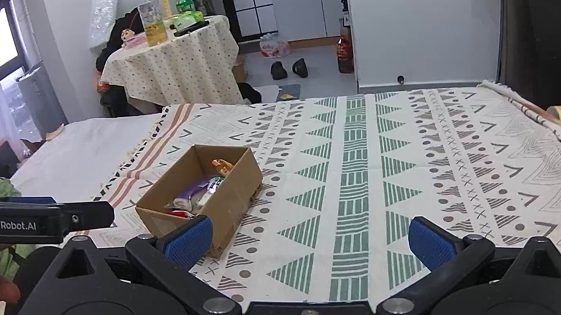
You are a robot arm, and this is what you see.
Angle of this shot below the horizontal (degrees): 34
